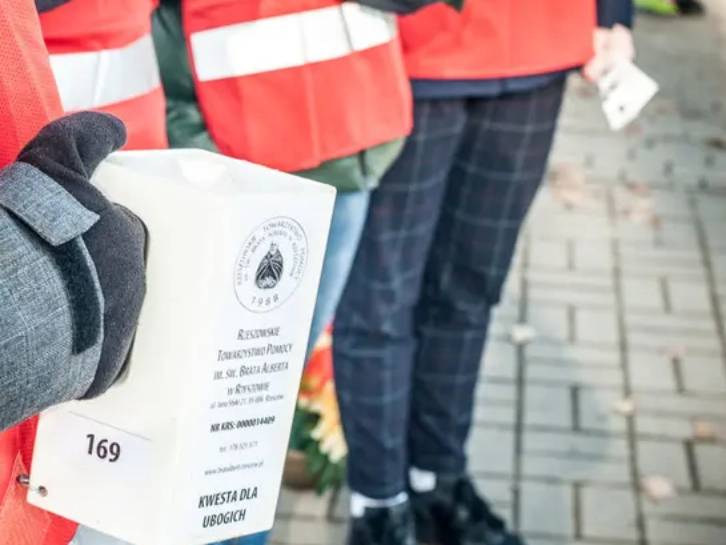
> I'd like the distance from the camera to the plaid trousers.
12.6 feet
